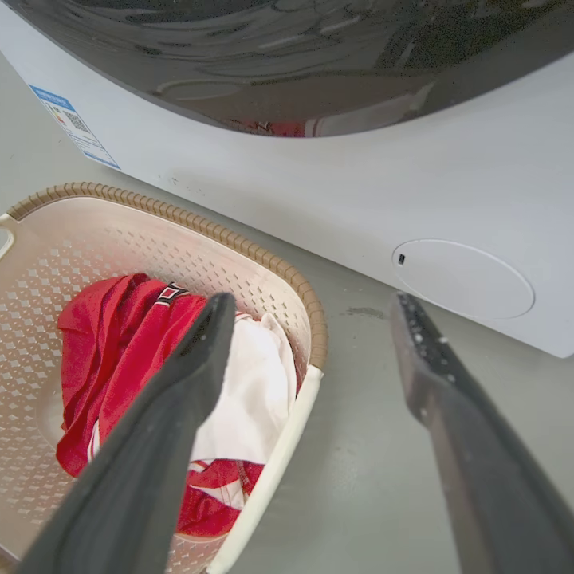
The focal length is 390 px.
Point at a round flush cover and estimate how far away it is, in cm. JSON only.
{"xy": [454, 273], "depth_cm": 33.1}
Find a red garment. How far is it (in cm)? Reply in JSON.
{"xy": [127, 317], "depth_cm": 36.8}
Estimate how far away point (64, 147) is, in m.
0.594
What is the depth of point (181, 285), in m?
0.387
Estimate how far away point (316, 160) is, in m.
0.295
